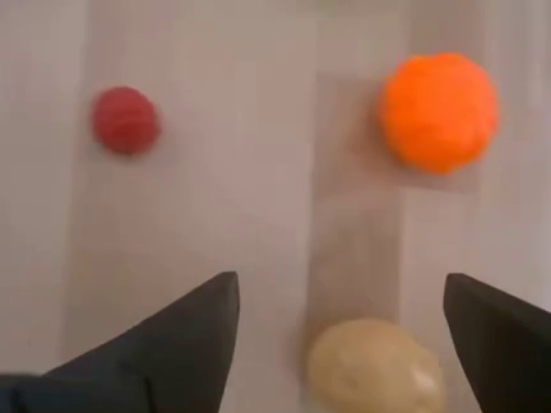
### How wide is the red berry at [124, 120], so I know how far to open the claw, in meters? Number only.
0.023

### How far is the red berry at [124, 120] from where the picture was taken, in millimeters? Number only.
137

